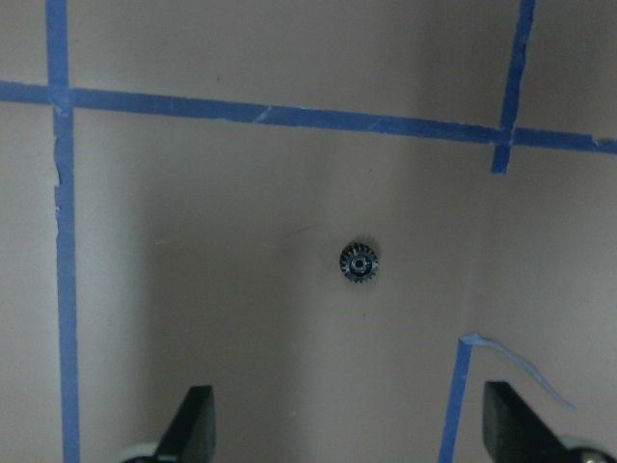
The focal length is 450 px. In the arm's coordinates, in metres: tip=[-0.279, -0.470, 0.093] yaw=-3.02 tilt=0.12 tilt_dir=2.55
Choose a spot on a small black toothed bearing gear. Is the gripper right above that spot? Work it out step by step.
Small black toothed bearing gear: at (359, 260)
Where the gripper would land: (315, 294)
Gap right in the image ≈ 0.026 m
Gap up in the image ≈ 0.021 m
Image right, in the arm's axes = (cos(yaw), sin(yaw)) = (cos(-3.02), sin(-3.02)) = (-0.993, -0.121)
Image up, in the arm's axes = (-sin(yaw), cos(yaw)) = (0.121, -0.993)
Move = gap right · image right + gap up · image up = 0.026 · (-0.993, -0.121) + 0.021 · (0.121, -0.993) = (-0.023, -0.024) m
Goal = tip + move = (-0.279, -0.470) + (-0.023, -0.024) = (-0.302, -0.494) m
Distance to move = √((-0.023)² + (-0.024)²) = 0.033 m
Lined up (within 0.02 m)? 0.033 ≥ 0.02, so no
